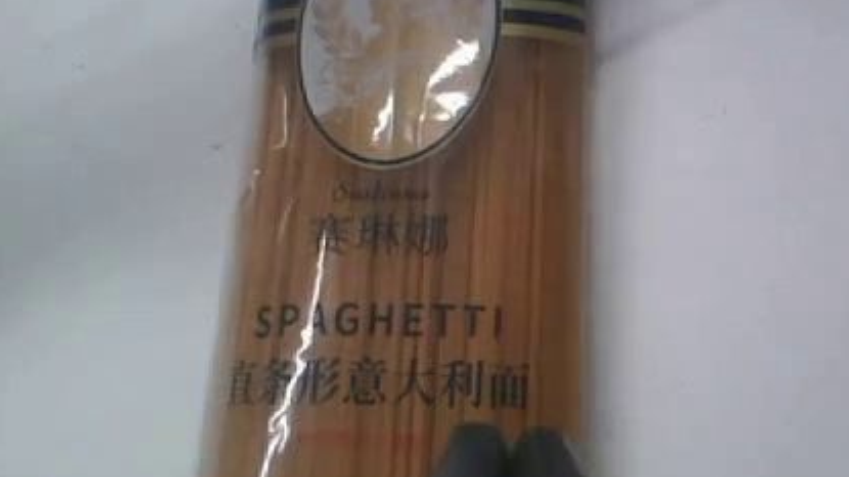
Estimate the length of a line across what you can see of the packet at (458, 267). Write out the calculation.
True size ≈ 8.6 cm
Endpoints: (236, 246), (586, 280)
Size in the image = √((586 − 236)² + (280 − 246)²) = 352 px
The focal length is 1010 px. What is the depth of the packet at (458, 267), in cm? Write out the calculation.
Distance from the camera = focal length × true size ÷ size in the image = 1010 × 8.6 ÷ 352 = 24.7 cm
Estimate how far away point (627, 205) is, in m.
0.25
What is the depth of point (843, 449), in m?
0.23
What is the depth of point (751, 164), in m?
0.25
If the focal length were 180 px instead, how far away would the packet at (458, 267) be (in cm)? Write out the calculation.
Distance from the camera = focal length × true size ÷ size in the image = 180 × 8.6 ÷ 352 = 4.4 cm
